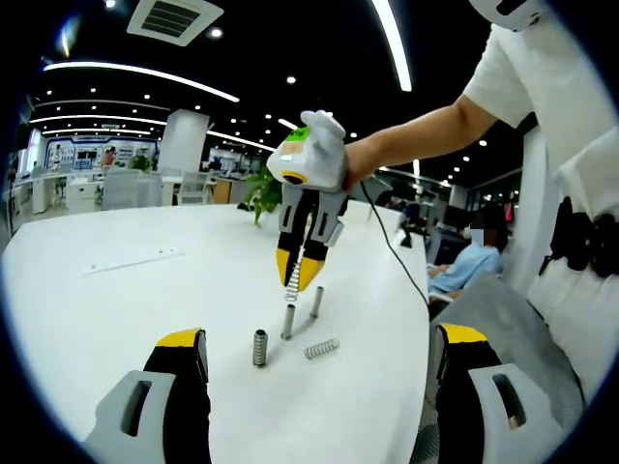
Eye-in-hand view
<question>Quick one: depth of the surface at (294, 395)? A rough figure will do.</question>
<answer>7 in</answer>
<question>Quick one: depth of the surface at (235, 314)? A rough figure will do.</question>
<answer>12 in</answer>
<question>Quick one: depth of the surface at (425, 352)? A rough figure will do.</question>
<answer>11 in</answer>
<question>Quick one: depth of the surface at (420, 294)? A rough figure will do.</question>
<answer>20 in</answer>
